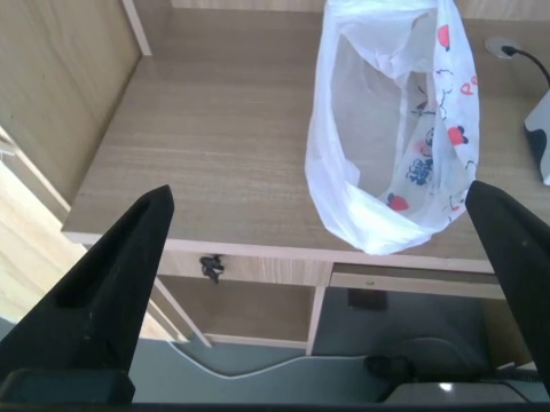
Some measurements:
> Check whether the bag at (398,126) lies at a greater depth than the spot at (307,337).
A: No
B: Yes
A
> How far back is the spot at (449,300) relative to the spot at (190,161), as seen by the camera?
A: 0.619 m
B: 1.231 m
A
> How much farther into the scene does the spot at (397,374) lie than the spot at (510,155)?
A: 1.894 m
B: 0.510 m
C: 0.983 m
B
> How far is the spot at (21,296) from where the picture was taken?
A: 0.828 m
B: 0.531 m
A
